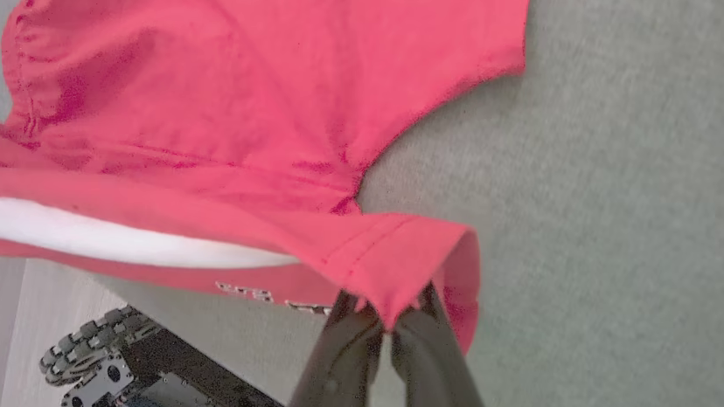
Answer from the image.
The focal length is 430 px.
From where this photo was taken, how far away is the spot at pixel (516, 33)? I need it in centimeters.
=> 20.6cm
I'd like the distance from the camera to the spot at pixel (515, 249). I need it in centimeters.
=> 21.4cm
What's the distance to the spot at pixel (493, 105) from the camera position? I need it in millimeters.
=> 218mm
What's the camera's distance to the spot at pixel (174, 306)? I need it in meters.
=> 0.350m
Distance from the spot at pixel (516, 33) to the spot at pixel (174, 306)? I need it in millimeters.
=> 313mm
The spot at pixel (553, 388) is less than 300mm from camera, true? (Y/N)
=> Y
